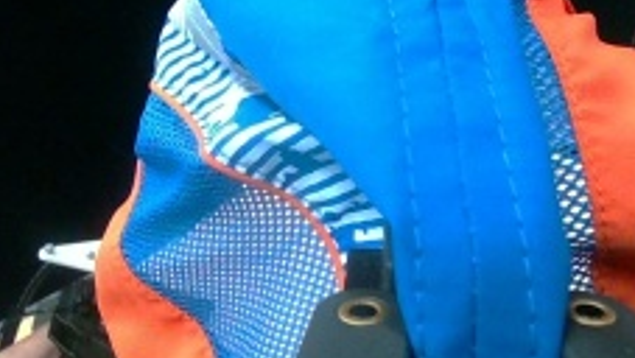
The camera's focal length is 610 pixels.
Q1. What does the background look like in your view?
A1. The background is almost entirely black, so no clear surface or room can be made out.

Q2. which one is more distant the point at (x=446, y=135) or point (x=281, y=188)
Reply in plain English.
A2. Measured from the camera, the farther of the point at (x=446, y=135) and point (x=281, y=188) is point (x=281, y=188).

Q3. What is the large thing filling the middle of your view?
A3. It is a piece of fabric, with smooth panels, mesh sections and a striped band.

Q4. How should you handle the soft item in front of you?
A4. Pinch a thick fold firmly and lift slowly, taking care not to snag or tear the mesh.

